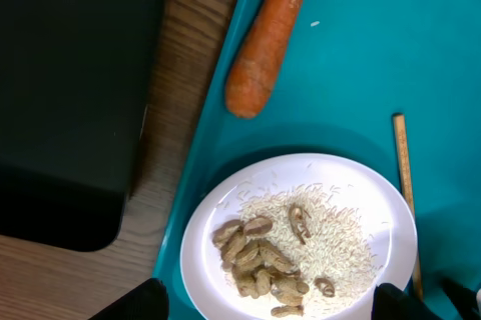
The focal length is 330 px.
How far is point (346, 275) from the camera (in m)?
0.270
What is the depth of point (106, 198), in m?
0.243
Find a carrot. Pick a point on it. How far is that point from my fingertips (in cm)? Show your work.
Where the fingertips would meet: pixel (268, 296), depth ≈ 9.5 cm
Carrot: pixel (262, 55), depth ≈ 18.9 cm
Forward = object depth - fingertip depth = 18.9 - 9.5 = 9.4 cm
Right of the fingertips ≈ -0.5 cm
Down from the fingertips ≈ -10.7 cm
Straight-line distance = √(forward² + right² + down²) = √(9.4² + (-0.5)² + (-10.7)²) = 14.3 cm
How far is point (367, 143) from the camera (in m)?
0.240
